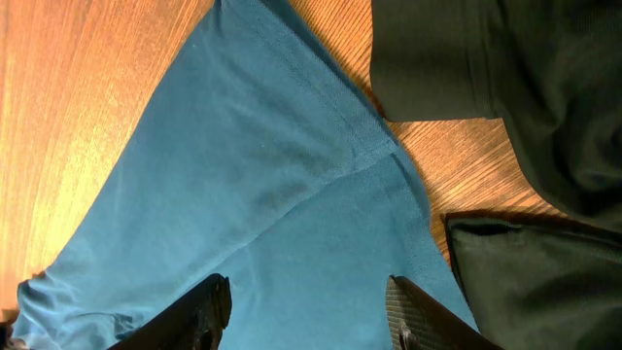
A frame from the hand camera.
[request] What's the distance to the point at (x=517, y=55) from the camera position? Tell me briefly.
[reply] The range from the camera to the point at (x=517, y=55) is 7 in.
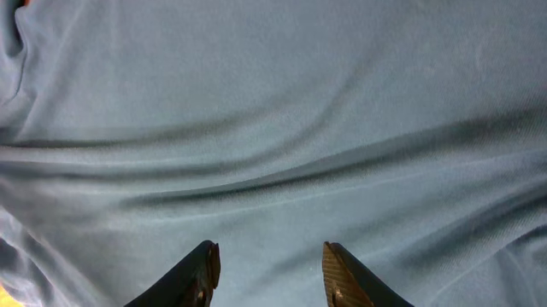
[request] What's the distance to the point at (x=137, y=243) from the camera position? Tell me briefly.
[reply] The range from the camera to the point at (x=137, y=243) is 12 in.
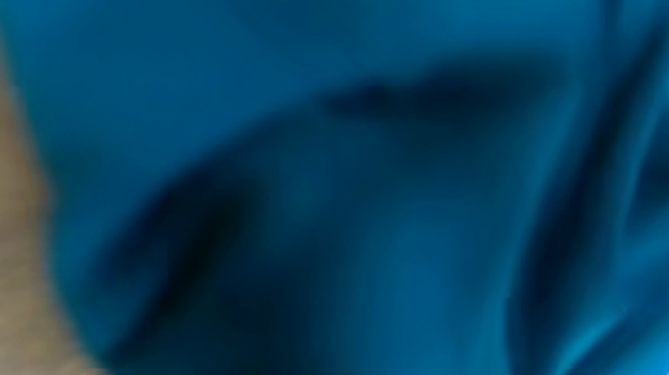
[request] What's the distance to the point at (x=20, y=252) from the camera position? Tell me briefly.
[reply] The range from the camera to the point at (x=20, y=252) is 7 in.
